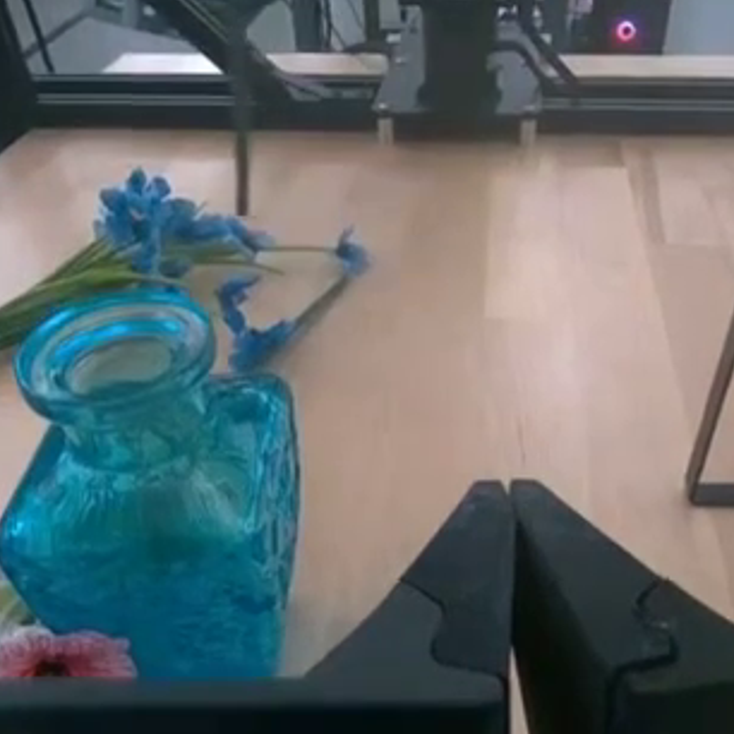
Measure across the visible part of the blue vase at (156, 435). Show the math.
Real size ≈ 9.3 cm
Endpoints: (131, 647), (174, 293)
Size in the image = √((174 - 131)² + (647 - 293)²) = 357 px
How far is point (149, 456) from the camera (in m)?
0.185
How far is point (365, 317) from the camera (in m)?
0.411
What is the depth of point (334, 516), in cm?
30.7
